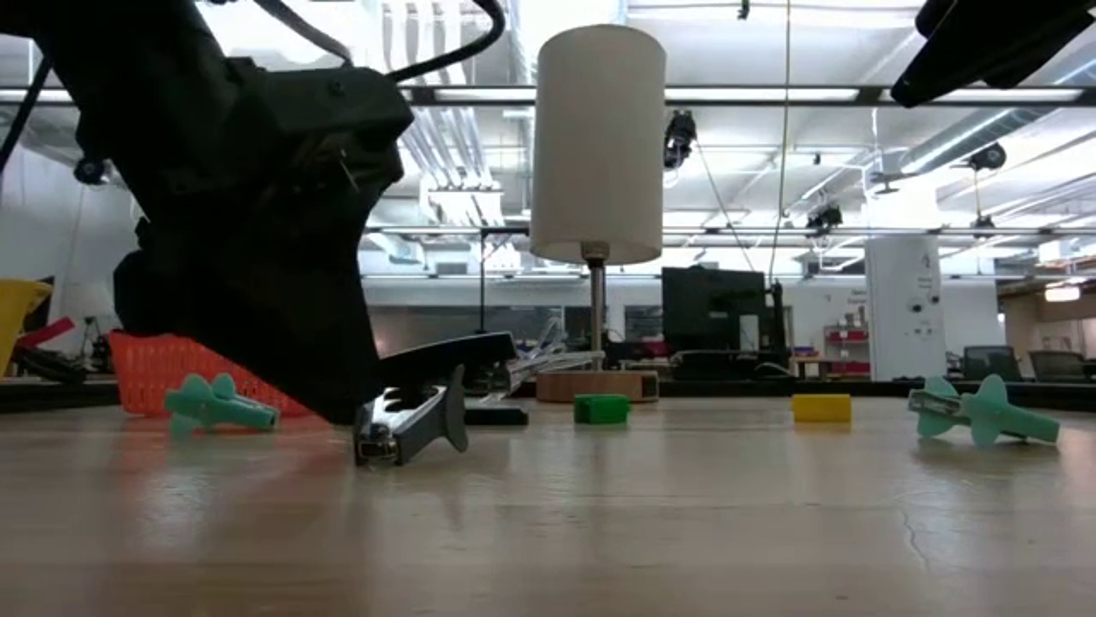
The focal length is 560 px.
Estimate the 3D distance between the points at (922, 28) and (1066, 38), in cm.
8.2
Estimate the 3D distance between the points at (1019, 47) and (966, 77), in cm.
2.3
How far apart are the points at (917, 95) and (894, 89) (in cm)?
0.8
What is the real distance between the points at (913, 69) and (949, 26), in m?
0.017
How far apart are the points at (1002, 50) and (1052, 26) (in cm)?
3.7
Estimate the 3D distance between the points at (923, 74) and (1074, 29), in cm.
7.1
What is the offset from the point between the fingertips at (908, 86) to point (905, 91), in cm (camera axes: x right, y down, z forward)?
0.2, 0.0, 0.5
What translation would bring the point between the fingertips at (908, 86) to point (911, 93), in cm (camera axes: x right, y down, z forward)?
0.4, 0.1, 0.5
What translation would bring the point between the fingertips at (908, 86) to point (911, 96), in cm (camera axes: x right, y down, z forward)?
0.4, 0.2, 0.4
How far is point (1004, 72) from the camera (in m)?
0.289
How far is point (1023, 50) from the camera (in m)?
0.221
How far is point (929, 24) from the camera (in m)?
0.299
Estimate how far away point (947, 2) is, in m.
0.296
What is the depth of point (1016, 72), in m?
0.275
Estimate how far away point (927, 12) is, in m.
0.289
